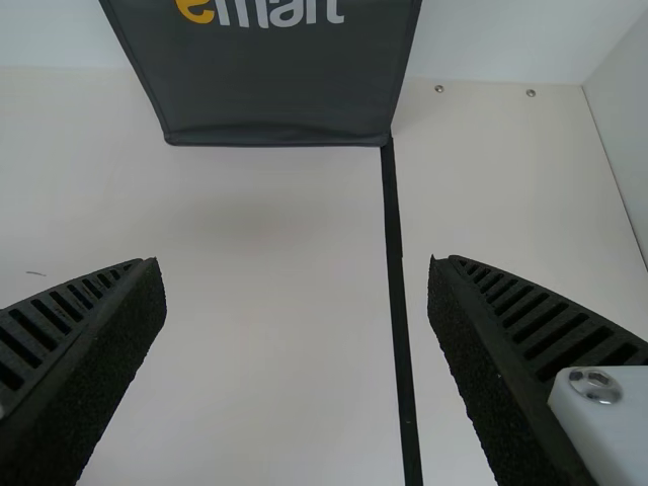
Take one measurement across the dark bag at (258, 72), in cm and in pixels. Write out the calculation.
Physical size ≈ 28.9 cm
Endpoints: (137, 72), (403, 72)
Size in the image = 403 - 137 = 266 px
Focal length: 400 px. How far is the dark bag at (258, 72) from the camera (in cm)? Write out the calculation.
Distance from the camera = focal length · physical size / size in the image = 400 · 28.9 / 266 = 43.5 cm
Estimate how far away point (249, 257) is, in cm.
46.2
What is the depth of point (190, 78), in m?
0.426
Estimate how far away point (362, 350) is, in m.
0.423
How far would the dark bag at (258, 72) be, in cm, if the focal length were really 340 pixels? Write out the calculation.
Distance from the camera = focal length · physical size / size in the image = 340 · 28.9 / 266 = 36.9 cm
